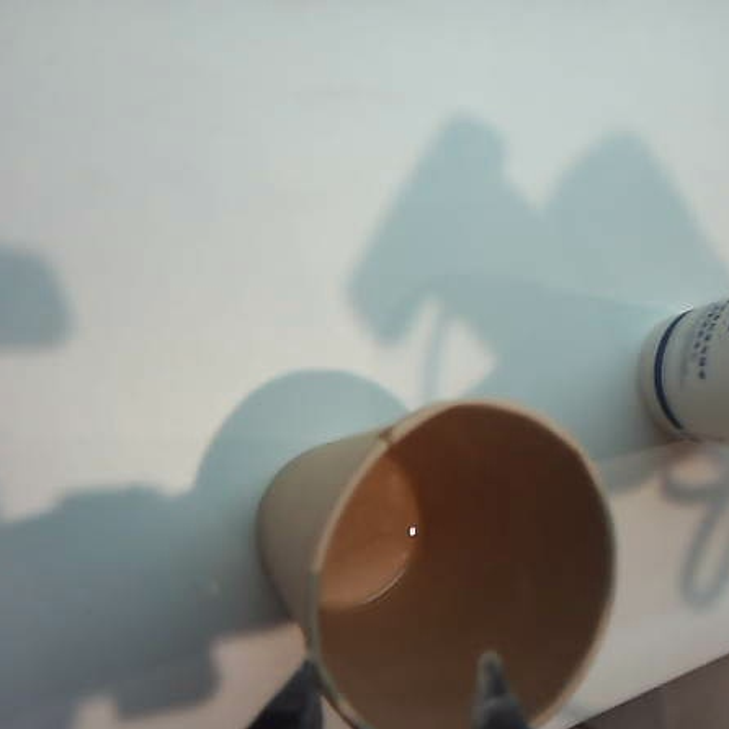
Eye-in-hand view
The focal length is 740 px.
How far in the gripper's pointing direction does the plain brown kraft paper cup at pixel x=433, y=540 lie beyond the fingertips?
123 millimeters

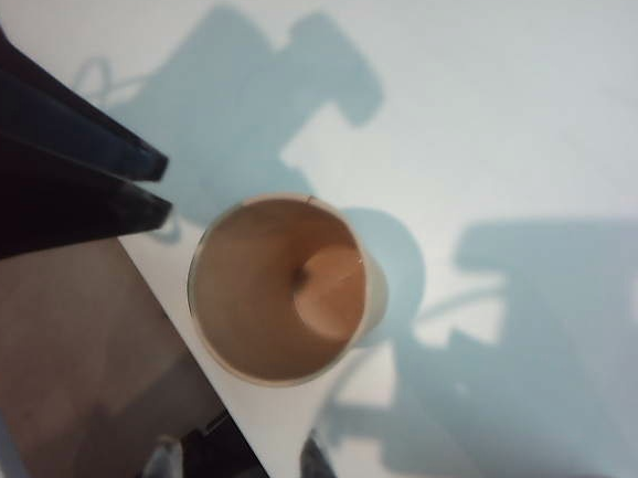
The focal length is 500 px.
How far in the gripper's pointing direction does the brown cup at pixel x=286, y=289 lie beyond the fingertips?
165 millimeters

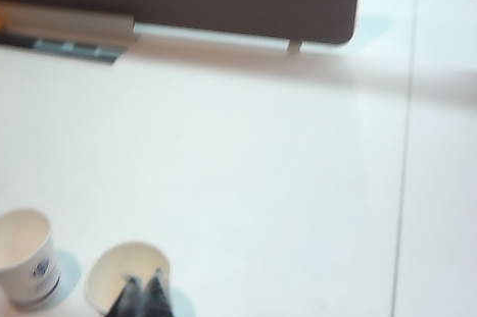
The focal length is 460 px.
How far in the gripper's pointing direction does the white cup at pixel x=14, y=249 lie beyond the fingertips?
251 millimeters

